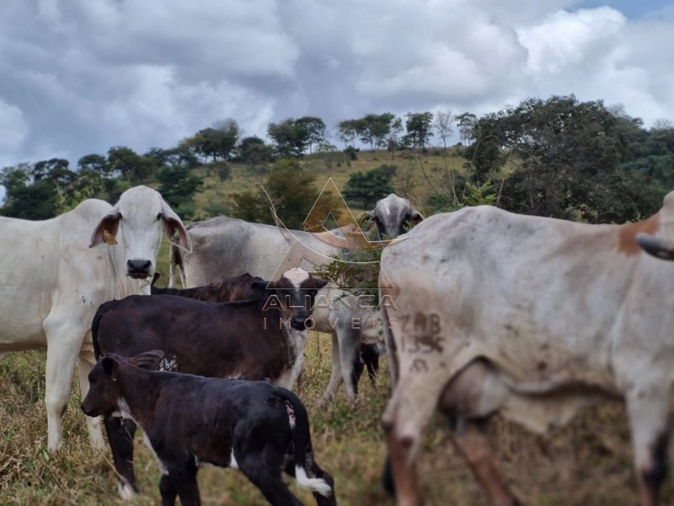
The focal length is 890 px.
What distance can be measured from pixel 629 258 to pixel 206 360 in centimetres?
429

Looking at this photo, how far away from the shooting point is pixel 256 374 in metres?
6.71

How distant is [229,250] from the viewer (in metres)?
10.2

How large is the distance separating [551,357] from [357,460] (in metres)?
1.28

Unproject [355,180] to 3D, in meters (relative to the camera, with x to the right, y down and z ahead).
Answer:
(0.75, -2.84, 35.03)

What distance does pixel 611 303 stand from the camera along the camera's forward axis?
2951 millimetres

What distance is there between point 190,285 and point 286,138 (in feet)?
201

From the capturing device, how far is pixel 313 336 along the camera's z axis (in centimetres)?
1319

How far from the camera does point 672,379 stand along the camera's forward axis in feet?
9.00

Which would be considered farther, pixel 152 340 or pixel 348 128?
pixel 348 128

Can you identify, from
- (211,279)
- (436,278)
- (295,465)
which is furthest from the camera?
(211,279)

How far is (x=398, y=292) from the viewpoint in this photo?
360 centimetres

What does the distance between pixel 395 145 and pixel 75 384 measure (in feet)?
162

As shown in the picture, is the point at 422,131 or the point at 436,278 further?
the point at 422,131

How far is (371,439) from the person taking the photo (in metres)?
4.18

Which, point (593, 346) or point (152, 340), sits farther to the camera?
point (152, 340)

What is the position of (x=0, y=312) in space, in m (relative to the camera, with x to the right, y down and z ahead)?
(-3.03, 0.53, 7.99)

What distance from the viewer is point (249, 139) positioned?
7369 centimetres

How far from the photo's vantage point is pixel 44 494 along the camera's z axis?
7.01 m

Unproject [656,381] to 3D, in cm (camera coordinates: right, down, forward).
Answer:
(99, 40, 276)

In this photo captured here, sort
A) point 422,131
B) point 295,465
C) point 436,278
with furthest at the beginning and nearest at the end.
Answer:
1. point 422,131
2. point 295,465
3. point 436,278

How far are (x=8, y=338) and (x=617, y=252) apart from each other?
21.1ft

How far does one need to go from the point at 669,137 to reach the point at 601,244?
45.5m
